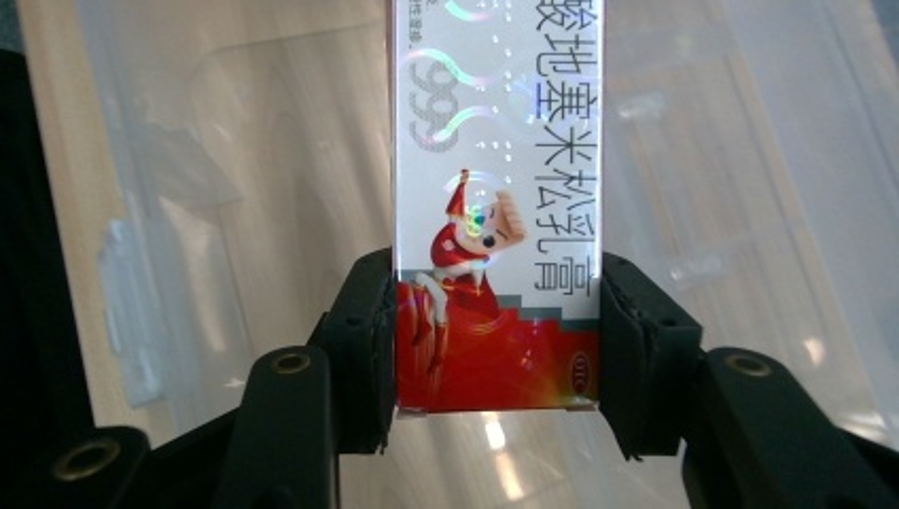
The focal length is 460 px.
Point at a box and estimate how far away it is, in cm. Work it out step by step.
Pixel: (497, 60)
Edge pixels: (395, 205), (598, 205)
Size in the image = 598 - 395 = 203 px
True size ≈ 4.0 cm
Depth = focal length * true size / size in the image = 460 * 4.0 / 203 = 9.1 cm
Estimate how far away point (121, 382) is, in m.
0.241
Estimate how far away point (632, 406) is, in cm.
7.7
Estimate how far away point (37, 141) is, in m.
0.256
